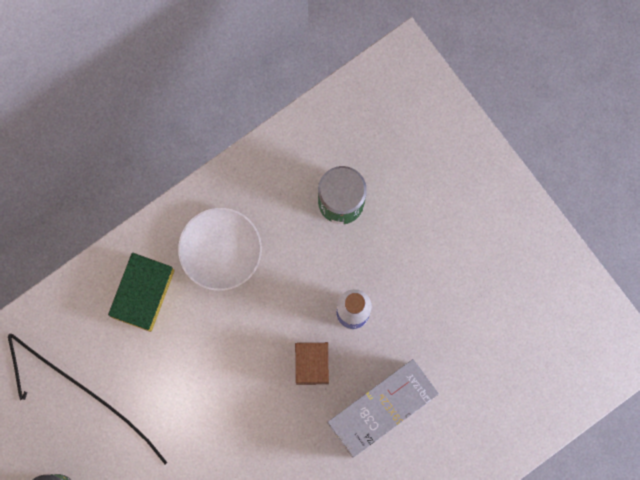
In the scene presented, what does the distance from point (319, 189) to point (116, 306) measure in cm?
36.3

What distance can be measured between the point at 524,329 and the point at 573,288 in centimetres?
10.1

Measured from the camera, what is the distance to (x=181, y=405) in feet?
7.539

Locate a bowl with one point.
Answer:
(220, 249)

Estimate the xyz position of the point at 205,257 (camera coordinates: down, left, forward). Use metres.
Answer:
(0.028, 0.180, 2.328)

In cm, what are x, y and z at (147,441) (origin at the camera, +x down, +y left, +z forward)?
(31.1, 26.6, 228.4)

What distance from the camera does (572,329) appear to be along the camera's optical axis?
231.5 centimetres

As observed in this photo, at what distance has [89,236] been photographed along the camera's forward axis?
3250mm

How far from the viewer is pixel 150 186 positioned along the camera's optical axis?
326.6 cm

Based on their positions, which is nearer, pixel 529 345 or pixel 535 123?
pixel 529 345

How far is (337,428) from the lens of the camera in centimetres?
219.9

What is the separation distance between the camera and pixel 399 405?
2204 millimetres

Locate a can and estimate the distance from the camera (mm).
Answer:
(341, 195), 2235 mm

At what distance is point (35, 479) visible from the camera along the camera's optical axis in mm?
2182

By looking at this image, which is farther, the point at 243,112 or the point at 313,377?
the point at 243,112

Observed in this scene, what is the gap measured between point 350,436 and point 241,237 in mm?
366

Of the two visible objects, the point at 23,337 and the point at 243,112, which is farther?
the point at 243,112

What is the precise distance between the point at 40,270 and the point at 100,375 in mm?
983

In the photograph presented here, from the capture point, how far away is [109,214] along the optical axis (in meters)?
3.257
